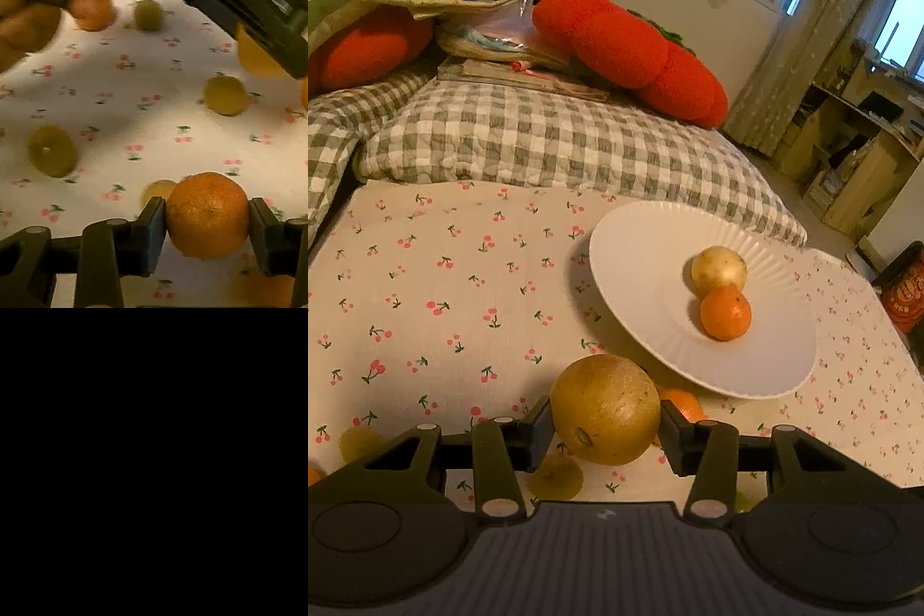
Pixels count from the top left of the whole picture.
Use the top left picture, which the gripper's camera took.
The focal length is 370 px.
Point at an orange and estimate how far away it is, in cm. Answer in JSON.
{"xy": [207, 214], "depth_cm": 12.5}
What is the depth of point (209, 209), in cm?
12.5
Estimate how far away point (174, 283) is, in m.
0.175
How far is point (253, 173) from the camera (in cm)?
22.0
